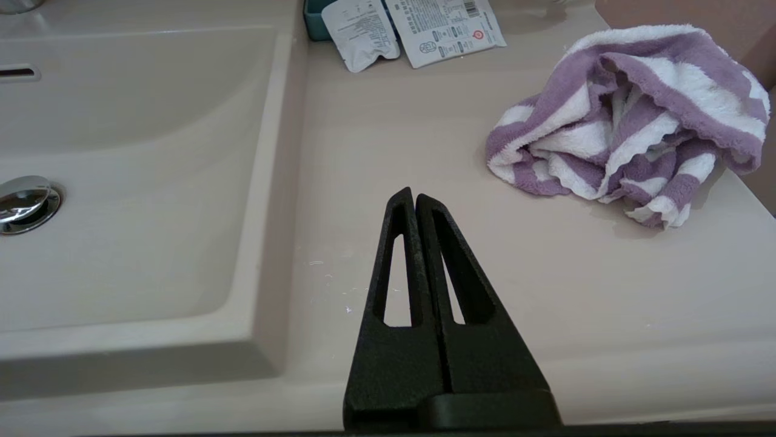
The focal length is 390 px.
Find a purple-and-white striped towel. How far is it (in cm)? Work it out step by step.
Position in the image: (650, 107)
Edge pixels: (561, 61), (692, 195)
Size in the image = √((692 − 561)² + (195 − 61)²) = 187 px
True size ≈ 13.1 cm
Distance = focal length × true size / size in the image = 390 × 13.1 / 187 = 27.3 cm
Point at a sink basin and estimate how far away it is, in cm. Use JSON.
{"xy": [152, 120], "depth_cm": 41.1}
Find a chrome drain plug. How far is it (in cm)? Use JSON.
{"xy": [31, 199], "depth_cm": 37.4}
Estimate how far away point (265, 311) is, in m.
0.214
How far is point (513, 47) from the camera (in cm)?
42.1
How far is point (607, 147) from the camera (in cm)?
29.4
